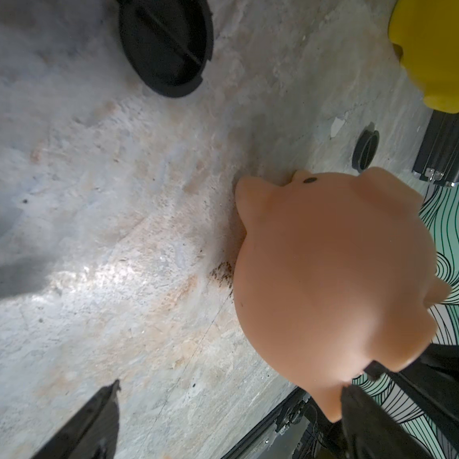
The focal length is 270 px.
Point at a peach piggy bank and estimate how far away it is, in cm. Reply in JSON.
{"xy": [337, 283], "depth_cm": 11.8}
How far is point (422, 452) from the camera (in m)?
0.064
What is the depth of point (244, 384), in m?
0.303
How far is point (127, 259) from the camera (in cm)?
12.4
